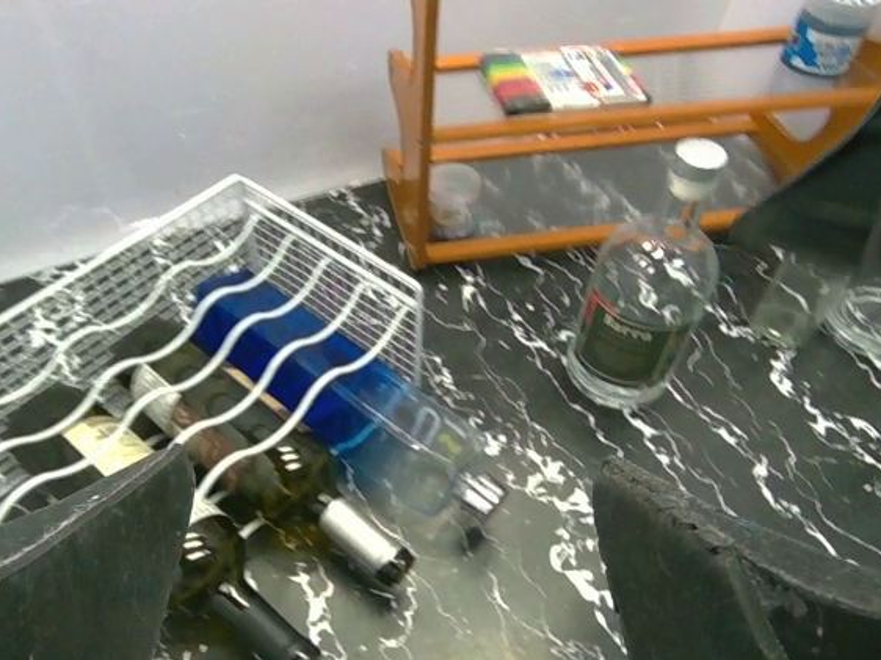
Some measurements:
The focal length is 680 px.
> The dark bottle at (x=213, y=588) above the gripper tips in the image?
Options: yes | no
no
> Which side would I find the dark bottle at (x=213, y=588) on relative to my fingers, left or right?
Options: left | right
left
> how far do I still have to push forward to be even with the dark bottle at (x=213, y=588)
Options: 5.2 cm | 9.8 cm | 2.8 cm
9.8 cm
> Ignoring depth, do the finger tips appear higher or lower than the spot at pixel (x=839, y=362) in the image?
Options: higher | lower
lower
